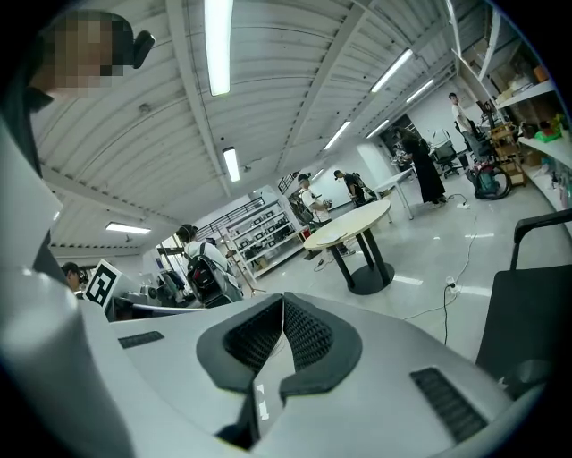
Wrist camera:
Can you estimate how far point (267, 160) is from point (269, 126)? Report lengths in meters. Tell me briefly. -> ~1.41 meters
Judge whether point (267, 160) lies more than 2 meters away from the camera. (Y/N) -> Y
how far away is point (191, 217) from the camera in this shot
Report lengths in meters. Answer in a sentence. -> I'd say 4.07 meters.
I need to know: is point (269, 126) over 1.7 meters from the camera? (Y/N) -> Y
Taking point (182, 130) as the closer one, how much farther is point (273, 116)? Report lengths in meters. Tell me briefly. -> Approximately 0.78 meters.
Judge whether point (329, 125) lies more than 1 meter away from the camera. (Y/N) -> Y
